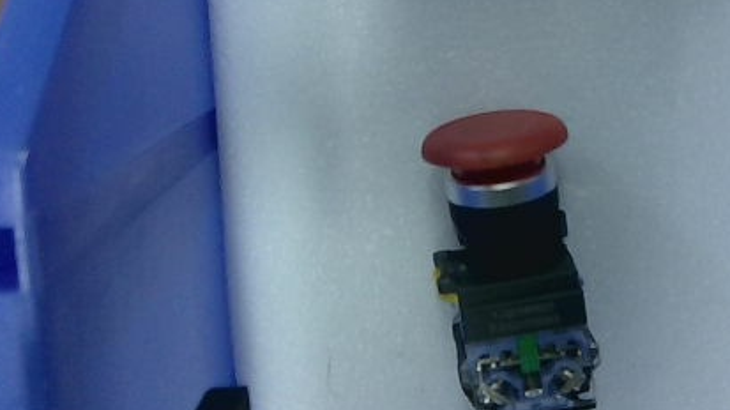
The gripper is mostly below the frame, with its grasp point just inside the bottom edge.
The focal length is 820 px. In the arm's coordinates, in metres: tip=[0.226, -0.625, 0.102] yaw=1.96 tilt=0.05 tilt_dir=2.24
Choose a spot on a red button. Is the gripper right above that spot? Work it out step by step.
Red button: pixel (502, 264)
Spot straight below the gripper: (485, 312)
Error right in the image ≈ 0.005 m
Error up in the image ≈ 0.011 m
Image right, in the arm's axes = (cos(yaw), sin(yaw)) = (cos(1.96), sin(1.96)) = (-0.379, 0.925)
Image up, in the arm's axes = (-sin(yaw), cos(yaw)) = (-0.925, -0.379)
Move = error right × image right + error up × image up = 0.005 × (-0.379, 0.925) + 0.011 × (-0.925, -0.379) = (-0.012, 0.000) m
Target = tip + move = (0.226, -0.625) + (-0.012, 0.000) = (0.214, -0.625) m
Length of the move = √((-0.012)² + 0.000²) = 0.012 m
Lined up (within 0.02 m)? 0.012 < 0.02, so yes
